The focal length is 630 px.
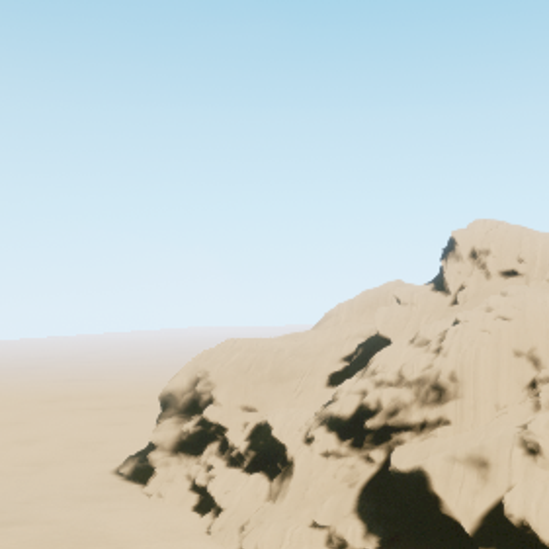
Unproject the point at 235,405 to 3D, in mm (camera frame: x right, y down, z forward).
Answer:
(-3744, 13724, 64204)

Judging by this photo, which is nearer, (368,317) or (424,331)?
(424,331)

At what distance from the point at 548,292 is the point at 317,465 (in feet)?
78.9

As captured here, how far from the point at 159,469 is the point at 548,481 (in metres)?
47.0

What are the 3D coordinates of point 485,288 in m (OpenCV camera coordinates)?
(19.90, 1.40, 56.96)

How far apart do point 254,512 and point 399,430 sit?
46.4 ft

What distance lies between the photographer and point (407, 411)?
150 ft

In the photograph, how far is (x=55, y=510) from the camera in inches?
2300

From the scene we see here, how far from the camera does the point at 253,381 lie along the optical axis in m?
65.5

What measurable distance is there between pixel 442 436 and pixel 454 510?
28.1ft

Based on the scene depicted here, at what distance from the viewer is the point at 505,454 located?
35.2 meters

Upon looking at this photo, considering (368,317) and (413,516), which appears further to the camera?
(368,317)

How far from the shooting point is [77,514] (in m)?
56.2

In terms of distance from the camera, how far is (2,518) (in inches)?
2169

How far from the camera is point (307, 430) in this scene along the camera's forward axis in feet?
175

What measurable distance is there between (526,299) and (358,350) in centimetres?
2131

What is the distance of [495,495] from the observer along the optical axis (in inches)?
1328

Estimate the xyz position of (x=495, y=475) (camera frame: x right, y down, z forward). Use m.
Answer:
(13.34, 12.18, 34.83)

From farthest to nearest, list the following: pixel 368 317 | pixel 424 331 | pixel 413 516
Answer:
pixel 368 317, pixel 424 331, pixel 413 516

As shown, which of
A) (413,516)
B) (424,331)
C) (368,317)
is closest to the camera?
(413,516)

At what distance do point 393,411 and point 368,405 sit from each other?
8.18ft

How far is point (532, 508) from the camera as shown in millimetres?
29880
